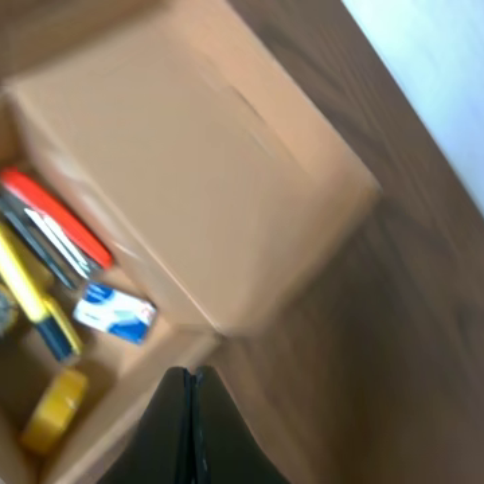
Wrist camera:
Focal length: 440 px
<question>Can I get the width of the tape roll at pixel (62, 397) (cm)?</question>
<answer>2.2 cm</answer>
<question>What depth would a depth sensor at the camera report for the yellow highlighter at pixel (45, 313) (cm)?</question>
<answer>About 29.5 cm.</answer>
